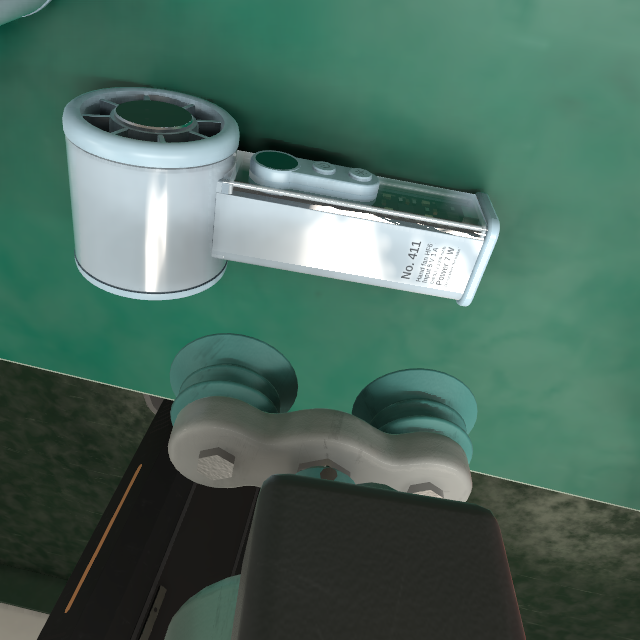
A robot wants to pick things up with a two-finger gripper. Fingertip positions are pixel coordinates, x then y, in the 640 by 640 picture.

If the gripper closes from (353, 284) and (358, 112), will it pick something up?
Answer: Yes

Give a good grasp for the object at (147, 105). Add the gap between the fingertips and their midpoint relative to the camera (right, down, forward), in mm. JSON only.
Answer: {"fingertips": [[209, 85], [230, 295]], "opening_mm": 87, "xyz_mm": [-38, -46, 229]}

